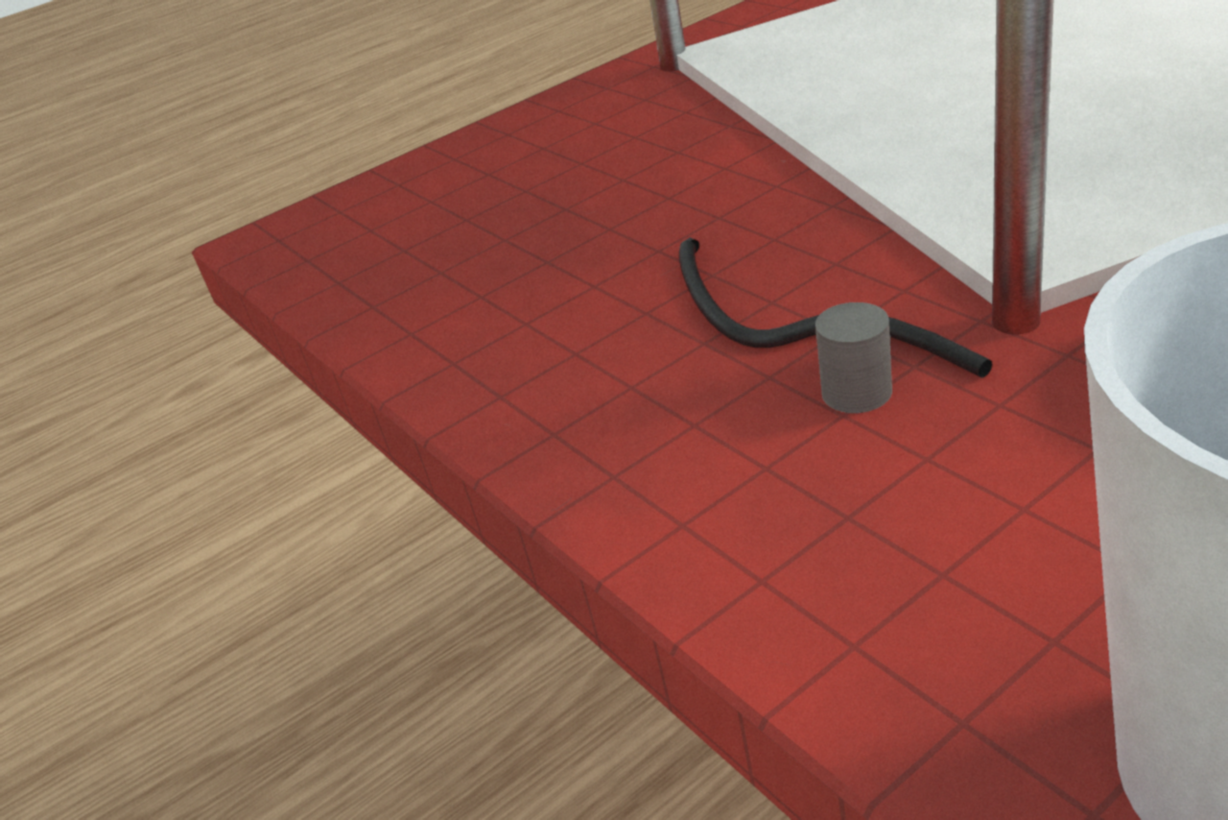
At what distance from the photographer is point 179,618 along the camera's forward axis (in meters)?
1.261

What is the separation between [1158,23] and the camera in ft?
1.562

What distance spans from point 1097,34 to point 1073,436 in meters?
0.262

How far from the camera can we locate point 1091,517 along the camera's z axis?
27.0cm

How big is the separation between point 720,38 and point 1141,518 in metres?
0.446

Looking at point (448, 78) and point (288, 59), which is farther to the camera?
point (288, 59)

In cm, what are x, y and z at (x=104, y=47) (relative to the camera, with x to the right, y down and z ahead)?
(-149.3, -106.0, 333.7)

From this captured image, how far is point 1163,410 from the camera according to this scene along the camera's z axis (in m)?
0.193

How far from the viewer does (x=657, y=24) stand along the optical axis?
1.787 ft

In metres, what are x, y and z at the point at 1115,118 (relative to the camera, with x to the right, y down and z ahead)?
(0.182, -0.106, 0.415)

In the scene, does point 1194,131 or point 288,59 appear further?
point 288,59

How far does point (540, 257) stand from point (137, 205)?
210.0 centimetres

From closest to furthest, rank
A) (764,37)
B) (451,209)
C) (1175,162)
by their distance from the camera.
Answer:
(1175,162) < (451,209) < (764,37)

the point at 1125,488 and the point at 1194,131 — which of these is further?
the point at 1194,131

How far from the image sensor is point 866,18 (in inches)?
21.42

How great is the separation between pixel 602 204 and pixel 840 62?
138 millimetres

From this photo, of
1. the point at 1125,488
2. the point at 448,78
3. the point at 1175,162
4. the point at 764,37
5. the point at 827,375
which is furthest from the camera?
the point at 448,78

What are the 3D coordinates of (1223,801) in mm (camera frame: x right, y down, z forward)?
(97, 62, 181)

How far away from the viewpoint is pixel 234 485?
4.743ft

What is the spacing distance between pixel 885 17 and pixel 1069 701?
15.60 inches

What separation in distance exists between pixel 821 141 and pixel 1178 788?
30.6 cm

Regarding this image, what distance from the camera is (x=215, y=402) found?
1.616m

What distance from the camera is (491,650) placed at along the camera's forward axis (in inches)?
44.77
